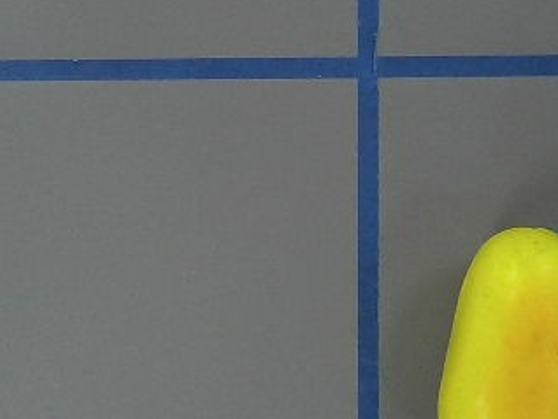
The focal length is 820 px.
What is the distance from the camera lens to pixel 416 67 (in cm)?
37.9

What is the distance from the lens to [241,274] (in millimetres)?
382

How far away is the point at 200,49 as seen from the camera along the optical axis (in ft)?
1.243

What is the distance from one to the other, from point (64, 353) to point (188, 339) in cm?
5.9

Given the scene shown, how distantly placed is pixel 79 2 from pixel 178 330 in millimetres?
159

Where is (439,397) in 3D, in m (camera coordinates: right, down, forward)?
(0.070, 0.082, 0.354)

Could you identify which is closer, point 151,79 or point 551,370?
point 551,370

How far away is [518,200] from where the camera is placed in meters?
0.381

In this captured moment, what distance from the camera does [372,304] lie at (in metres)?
0.382

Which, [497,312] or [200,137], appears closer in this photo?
[497,312]

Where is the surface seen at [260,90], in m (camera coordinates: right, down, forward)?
(-0.009, -0.055, 0.380)

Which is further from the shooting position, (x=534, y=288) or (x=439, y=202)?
(x=439, y=202)

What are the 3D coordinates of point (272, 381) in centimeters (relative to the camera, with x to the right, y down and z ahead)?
(-0.3, 8.1, 38.3)

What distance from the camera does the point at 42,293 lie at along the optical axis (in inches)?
15.04

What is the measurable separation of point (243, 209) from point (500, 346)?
130 millimetres

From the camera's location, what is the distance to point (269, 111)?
0.380 meters

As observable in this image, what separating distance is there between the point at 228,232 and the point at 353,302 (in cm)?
6.7

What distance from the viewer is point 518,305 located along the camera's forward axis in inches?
12.96

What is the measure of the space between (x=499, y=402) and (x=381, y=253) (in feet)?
0.288

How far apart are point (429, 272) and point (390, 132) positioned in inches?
2.67

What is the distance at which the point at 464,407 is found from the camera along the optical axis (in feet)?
1.103
